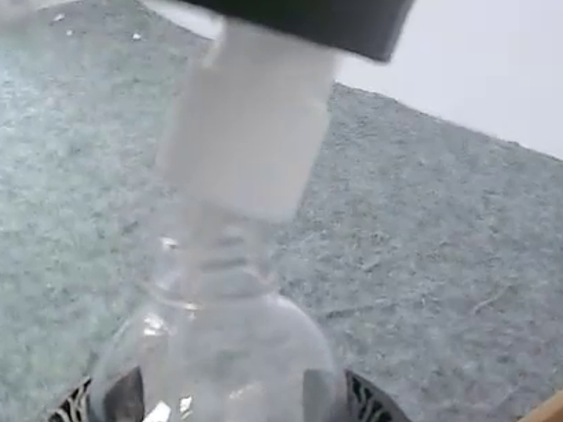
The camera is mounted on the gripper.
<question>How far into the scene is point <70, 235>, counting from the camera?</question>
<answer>358 millimeters</answer>
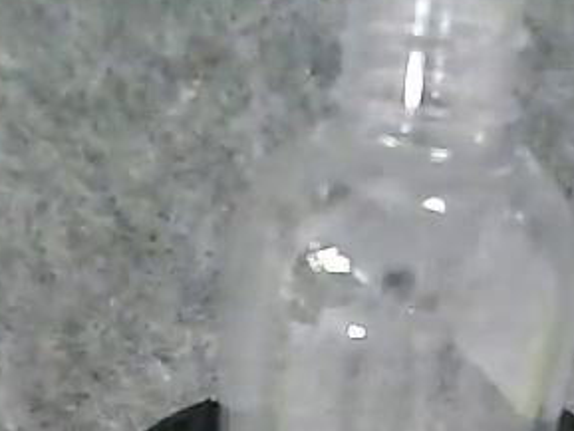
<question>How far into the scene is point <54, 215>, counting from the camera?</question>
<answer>140 millimeters</answer>
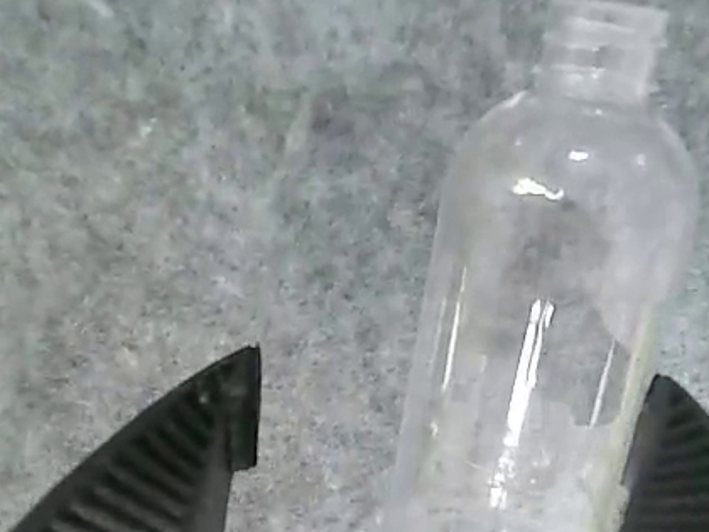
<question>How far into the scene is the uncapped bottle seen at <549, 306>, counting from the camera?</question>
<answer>155 millimeters</answer>
